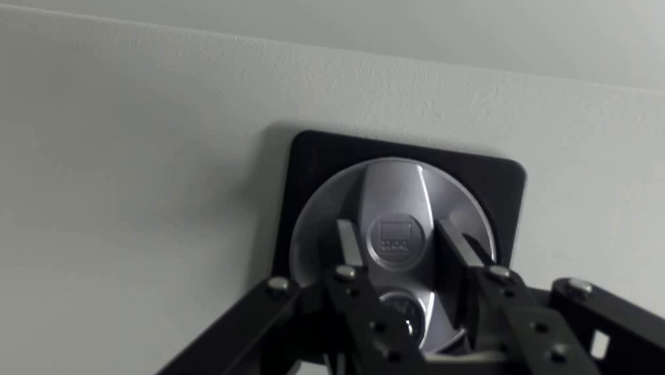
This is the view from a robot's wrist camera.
Between the point at column 644, row 39 and the round door handle at column 398, row 182, the more distant from the lens is the point at column 644, row 39.
The image puts the point at column 561, row 358 at a depth of 9 cm.
From the lens, the point at column 78, row 70 is about 20 cm away.
